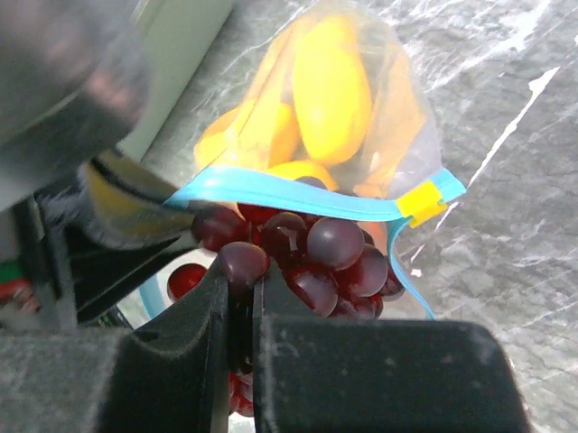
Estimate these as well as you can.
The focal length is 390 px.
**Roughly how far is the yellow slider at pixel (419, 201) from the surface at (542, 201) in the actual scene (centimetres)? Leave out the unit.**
19.3

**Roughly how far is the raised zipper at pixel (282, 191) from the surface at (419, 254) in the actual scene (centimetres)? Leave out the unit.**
21.2

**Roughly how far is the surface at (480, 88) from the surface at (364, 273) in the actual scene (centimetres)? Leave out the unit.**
23.4

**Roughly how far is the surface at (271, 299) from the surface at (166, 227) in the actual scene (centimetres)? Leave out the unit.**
5.7

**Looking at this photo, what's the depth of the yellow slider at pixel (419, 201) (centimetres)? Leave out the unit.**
14.0

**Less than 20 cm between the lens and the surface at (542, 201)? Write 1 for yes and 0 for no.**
0

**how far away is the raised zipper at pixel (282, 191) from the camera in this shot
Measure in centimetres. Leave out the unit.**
13.6

